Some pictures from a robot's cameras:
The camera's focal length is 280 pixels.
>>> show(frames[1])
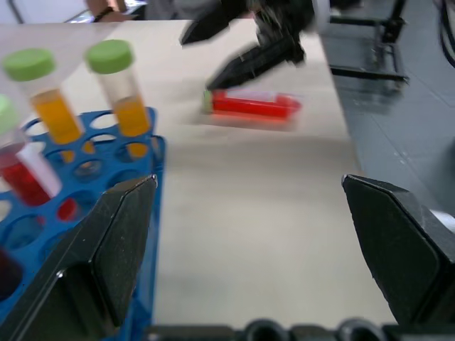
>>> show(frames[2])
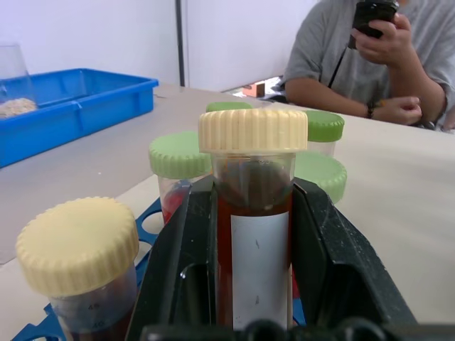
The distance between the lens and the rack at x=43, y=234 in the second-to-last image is 18.3 centimetres.
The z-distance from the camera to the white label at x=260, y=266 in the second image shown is 7.7 centimetres.
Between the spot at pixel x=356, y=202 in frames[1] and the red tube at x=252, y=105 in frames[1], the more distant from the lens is the red tube at x=252, y=105 in frames[1].
